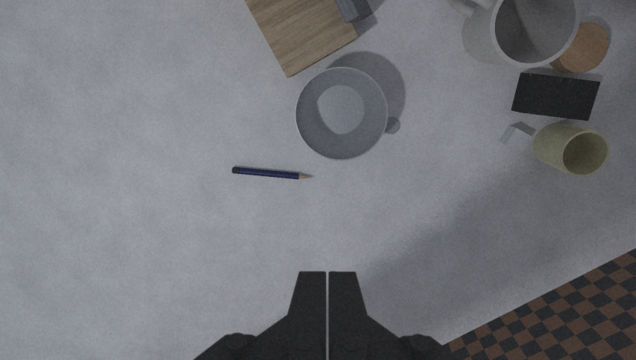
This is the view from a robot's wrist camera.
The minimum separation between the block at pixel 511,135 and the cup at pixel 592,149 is 14 mm.
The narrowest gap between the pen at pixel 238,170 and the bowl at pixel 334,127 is 48 mm.
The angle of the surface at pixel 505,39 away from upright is 90 deg.
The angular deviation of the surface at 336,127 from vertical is 90 deg.
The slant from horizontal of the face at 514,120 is 0 deg.
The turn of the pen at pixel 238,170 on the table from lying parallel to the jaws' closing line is 5 deg.
